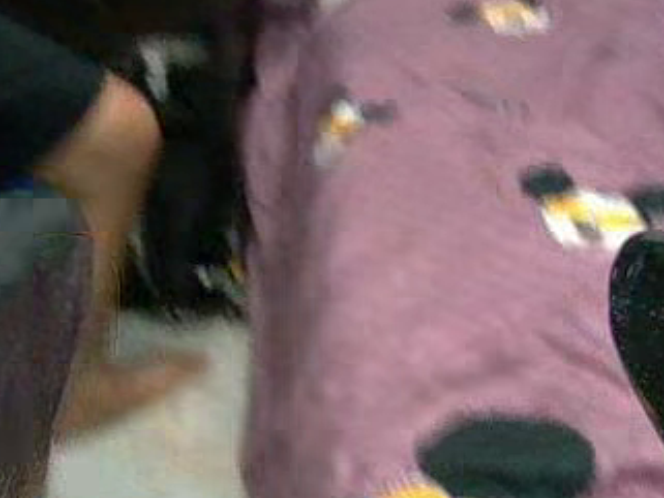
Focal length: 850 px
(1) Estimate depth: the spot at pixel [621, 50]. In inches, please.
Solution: Maybe 41.0in.
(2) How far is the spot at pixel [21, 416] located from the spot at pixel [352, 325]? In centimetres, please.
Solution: Around 60.2cm.
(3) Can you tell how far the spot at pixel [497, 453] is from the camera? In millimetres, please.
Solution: Around 546mm.
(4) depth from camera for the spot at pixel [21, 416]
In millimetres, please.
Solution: I'd say 80mm.
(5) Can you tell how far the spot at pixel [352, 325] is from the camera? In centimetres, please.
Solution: Somewhere near 67.9cm.
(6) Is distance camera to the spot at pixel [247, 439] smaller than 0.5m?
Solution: no
